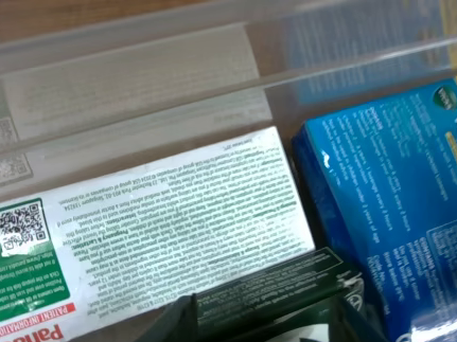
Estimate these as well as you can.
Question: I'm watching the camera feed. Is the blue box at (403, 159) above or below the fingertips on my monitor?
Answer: above

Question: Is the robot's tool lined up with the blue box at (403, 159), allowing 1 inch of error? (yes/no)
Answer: no

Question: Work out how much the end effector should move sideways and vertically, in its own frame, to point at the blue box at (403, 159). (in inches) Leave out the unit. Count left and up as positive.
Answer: [-2.1, 1.0]

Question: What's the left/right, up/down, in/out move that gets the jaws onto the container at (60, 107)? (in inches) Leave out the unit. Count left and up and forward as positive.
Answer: [3.4, 1.6, 3.0]

